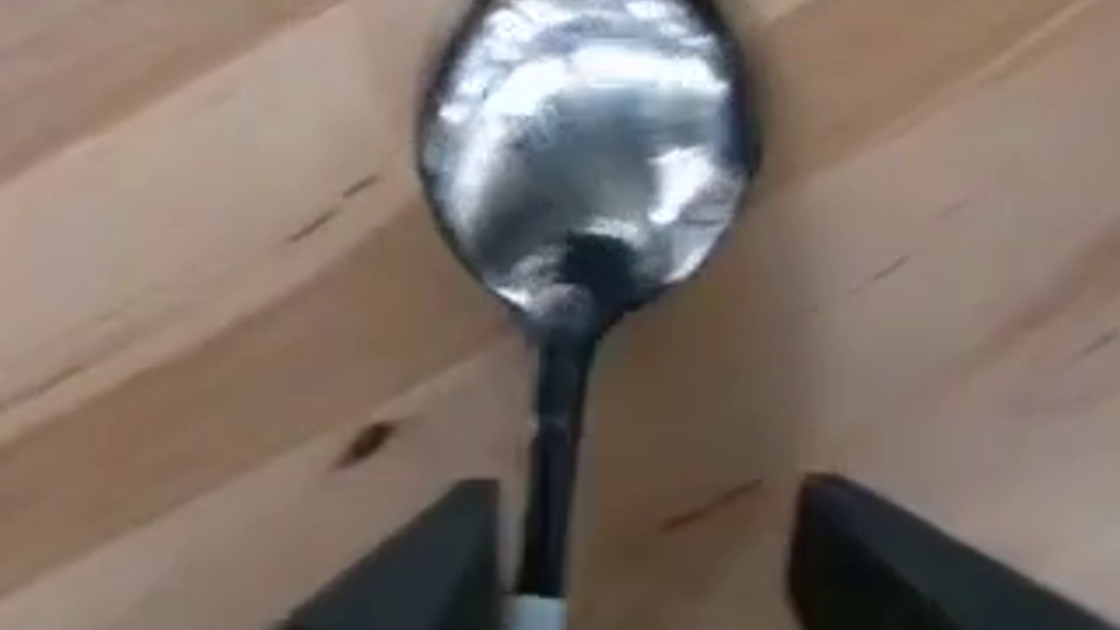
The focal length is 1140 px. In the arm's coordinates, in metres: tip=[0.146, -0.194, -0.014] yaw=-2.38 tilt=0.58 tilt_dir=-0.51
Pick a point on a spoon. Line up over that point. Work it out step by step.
Spoon: pixel (589, 120)
Spot straight below the gripper: (672, 516)
Offset right in the picture ≈ -0.006 m
Offset up in the picture ≈ 0.037 m
Picture right, in the arm's axes = (cos(yaw), sin(yaw)) = (cos(-2.38), sin(-2.38)) = (-0.724, -0.690)
Picture up, in the arm's axes = (-sin(yaw), cos(yaw)) = (0.690, -0.724)
Move = offset right × picture right + offset up × picture up = -0.006 × (-0.724, -0.690) + 0.037 × (0.690, -0.724) = (0.030, -0.023) m
Target = tip + move = (0.146, -0.194) + (0.030, -0.023) = (0.176, -0.217) m
Length of the move = √(0.030² + (-0.023)²) = 0.038 m
Already lined up (within 0.02 m)? 0.038 ≥ 0.02, so no
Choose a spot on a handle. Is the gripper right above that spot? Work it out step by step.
Handle: pixel (565, 355)
Spot straight below the gripper: (672, 516)
Offset right in the picture ≈ -0.008 m
Offset up in the picture ≈ 0.015 m
Picture right, in the arm's axes = (cos(yaw), sin(yaw)) = (cos(-2.38), sin(-2.38)) = (-0.724, -0.690)
Picture up, in the arm's axes = (-sin(yaw), cos(yaw)) = (0.690, -0.724)
Move = offset right × picture right + offset up × picture up = -0.008 × (-0.724, -0.690) + 0.015 × (0.690, -0.724) = (0.016, -0.005) m
Target = tip + move = (0.146, -0.194) + (0.016, -0.005) = (0.162, -0.199) m
Length of the move = √(0.016² + (-0.005)²) = 0.017 m
Lined up (within 0.02 m)? 0.017 < 0.02, so yes
